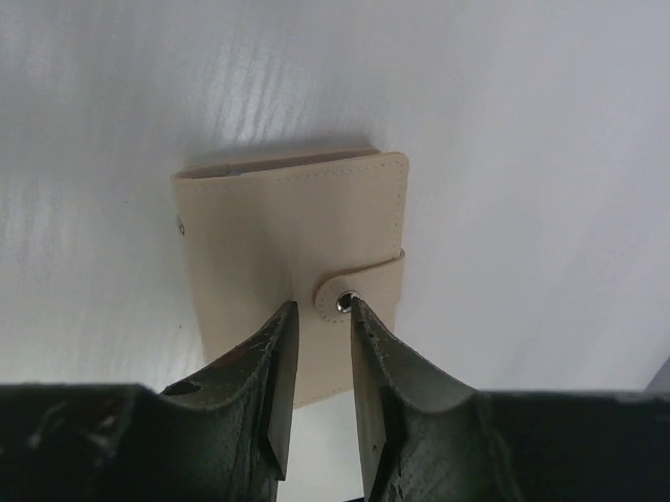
Quick check: how far is the surface at 447,356 from the surface at 334,338? around 0.101 m
what depth is the surface at 68,181 at around 0.117 m
what is distance of the surface at 490,104 to the camera around 0.170 m
Report the depth value at the surface at 62,55. around 0.104 m
checking depth order, the surface at 616,337 or the surface at 334,338 nearer the camera? the surface at 334,338
Which one is more distant from the lens: the surface at 447,356 or the surface at 299,111? the surface at 447,356
